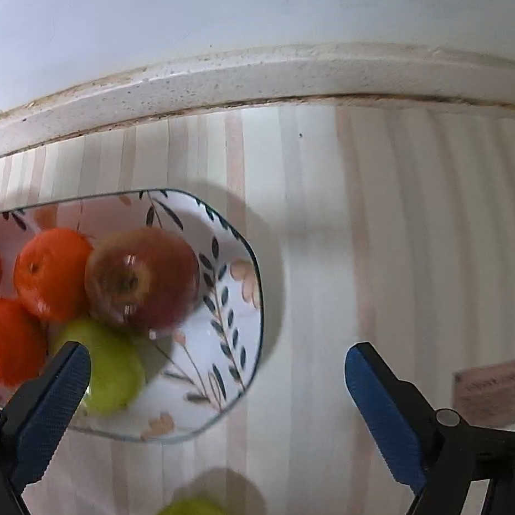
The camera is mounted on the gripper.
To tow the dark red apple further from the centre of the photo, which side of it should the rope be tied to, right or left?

Left.

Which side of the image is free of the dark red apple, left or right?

Right.

